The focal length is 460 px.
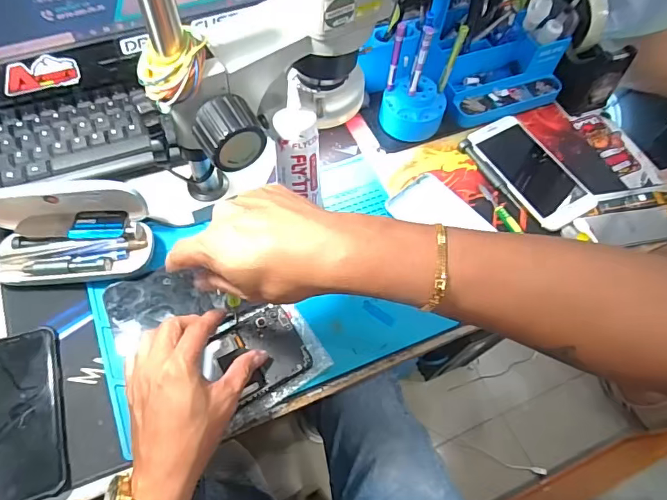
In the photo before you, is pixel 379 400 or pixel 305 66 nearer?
pixel 305 66

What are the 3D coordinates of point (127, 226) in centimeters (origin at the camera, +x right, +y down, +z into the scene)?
(-21.1, -2.3, 46.1)

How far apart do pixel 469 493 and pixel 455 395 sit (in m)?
0.229

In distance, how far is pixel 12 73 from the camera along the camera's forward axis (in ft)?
1.396

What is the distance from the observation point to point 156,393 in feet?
1.140

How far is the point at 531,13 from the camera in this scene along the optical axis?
545 millimetres

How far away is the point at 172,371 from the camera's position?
34.9 cm

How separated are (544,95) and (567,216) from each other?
0.172m

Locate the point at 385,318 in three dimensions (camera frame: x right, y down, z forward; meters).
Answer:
(0.051, 0.070, 0.470)

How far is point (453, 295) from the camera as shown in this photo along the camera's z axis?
0.892 ft

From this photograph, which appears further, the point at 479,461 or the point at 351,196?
the point at 479,461

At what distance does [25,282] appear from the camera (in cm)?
44.2

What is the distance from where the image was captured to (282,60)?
392mm

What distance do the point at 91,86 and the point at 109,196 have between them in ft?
0.453

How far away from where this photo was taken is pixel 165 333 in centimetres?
38.7

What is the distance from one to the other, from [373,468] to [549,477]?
27.46 inches

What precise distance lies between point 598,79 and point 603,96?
1.20 inches

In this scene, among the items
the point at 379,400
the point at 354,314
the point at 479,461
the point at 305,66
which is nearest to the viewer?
the point at 305,66

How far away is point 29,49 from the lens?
1.374 ft

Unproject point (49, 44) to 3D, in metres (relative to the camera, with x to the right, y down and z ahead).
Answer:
(-0.266, -0.192, 0.422)

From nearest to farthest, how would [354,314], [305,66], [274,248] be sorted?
[274,248] → [305,66] → [354,314]

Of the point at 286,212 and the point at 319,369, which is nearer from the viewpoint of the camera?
the point at 286,212

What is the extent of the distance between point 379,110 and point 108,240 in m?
0.347
